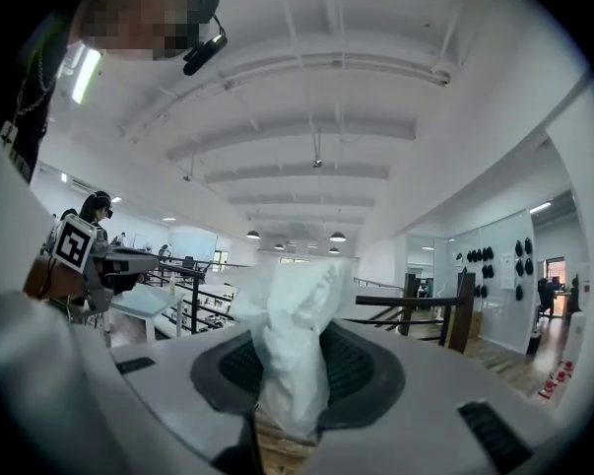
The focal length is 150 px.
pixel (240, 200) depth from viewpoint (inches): 206
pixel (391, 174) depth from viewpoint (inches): 116
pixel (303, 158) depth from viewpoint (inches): 124
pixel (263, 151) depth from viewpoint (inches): 117
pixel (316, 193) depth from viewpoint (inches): 184
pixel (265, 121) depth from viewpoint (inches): 86
